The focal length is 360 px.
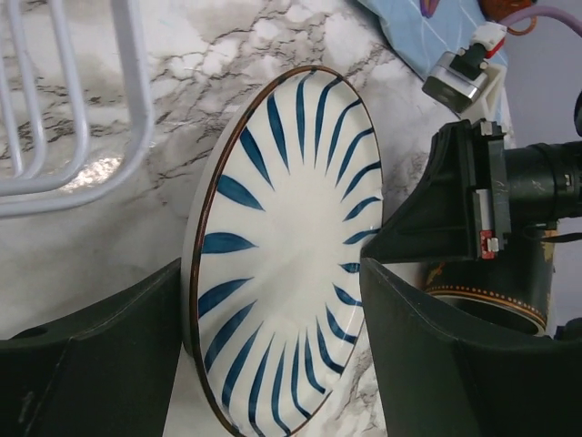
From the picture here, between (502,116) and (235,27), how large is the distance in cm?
49.6

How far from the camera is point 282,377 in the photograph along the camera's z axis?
206 millimetres

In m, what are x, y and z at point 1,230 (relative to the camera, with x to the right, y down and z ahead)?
(-0.120, 0.003, 0.145)

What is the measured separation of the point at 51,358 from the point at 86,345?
0.033ft

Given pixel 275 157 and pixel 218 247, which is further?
pixel 275 157

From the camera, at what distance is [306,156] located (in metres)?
0.204

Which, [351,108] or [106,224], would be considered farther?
[351,108]

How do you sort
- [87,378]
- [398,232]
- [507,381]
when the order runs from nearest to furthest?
[507,381]
[87,378]
[398,232]

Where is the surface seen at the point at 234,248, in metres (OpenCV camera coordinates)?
(-0.027, 0.012, 0.163)

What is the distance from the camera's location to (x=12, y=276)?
0.481 ft

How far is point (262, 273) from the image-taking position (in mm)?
186

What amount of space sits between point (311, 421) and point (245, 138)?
207 mm

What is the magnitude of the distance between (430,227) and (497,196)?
50mm

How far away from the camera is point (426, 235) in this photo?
0.271 meters

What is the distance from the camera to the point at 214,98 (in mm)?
215

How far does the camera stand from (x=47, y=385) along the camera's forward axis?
6.0cm

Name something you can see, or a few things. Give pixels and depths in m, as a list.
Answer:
- plate (282, 238): 0.199 m

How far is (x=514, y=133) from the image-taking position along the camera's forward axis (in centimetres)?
59.6
